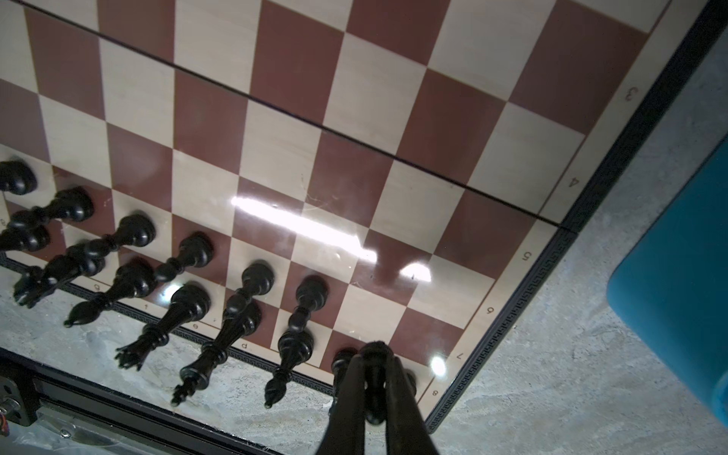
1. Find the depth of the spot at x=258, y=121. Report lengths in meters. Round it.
I'd estimate 0.10 m.
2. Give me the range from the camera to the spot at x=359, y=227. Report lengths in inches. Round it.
About 5 in from the camera.
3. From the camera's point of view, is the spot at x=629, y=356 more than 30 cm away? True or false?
False
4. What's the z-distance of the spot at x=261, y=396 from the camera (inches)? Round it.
Approximately 8 in.
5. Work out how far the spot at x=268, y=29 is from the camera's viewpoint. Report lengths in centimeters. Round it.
Roughly 9 cm.
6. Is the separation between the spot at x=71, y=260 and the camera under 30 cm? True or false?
True
